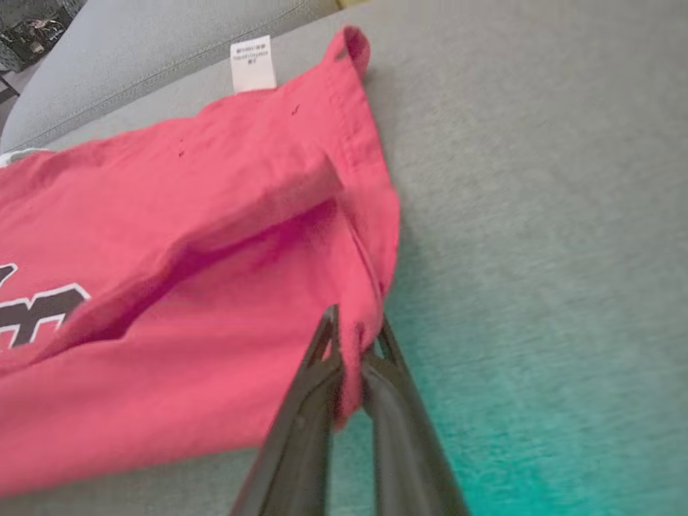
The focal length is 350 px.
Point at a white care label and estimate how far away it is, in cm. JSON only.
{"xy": [251, 52], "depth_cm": 21.1}
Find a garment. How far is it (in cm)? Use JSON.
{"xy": [114, 302], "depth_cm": 13.4}
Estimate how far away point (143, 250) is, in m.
0.165
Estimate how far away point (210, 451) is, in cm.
11.0
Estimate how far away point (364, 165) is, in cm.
15.4
